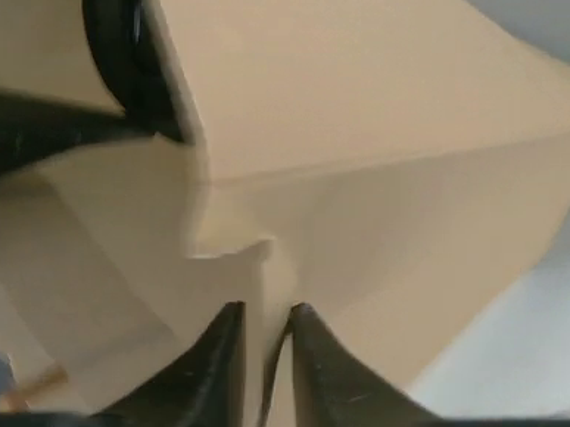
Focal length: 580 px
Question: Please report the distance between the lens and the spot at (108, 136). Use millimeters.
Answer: 212 mm

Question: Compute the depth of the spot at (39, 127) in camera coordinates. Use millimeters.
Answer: 186 mm

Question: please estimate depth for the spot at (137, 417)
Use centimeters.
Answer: 7.5 cm

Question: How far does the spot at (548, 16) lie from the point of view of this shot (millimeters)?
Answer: 313 mm

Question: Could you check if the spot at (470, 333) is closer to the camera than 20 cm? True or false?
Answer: false

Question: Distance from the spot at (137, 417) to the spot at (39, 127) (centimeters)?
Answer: 13.7 cm

